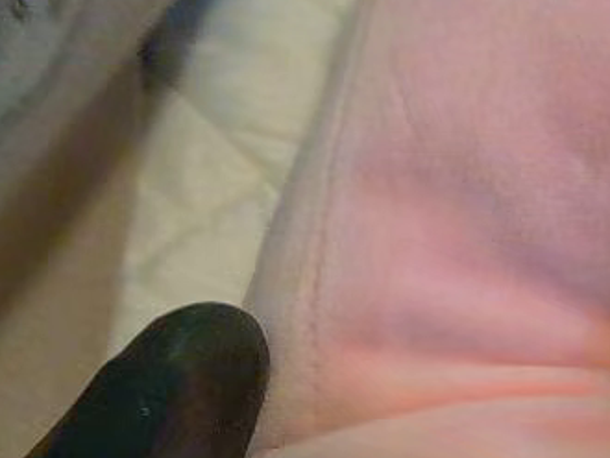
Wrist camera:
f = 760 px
In this image, which is closer: the point at (292, 253) or the point at (488, 410)?
=> point at (488, 410)
From the camera, how far is the point at (483, 30) (centimetres)?
=> 10.4
what depth is the point at (431, 228) at
I need it in centimetres.
=> 9.8
Please tell me the depth of the point at (335, 135) as seen from the camera. I need it in centimetres.
=> 10.8
Say the depth of the point at (280, 451). I need it in centimetres.
=> 9.1
Work out how far the point at (342, 388) is from the camera's viewpoint. I need it in centimetres.
=> 9.3
What's the spatial distance between the point at (280, 451) and the point at (335, 135) (centimetres)?
=> 4.4
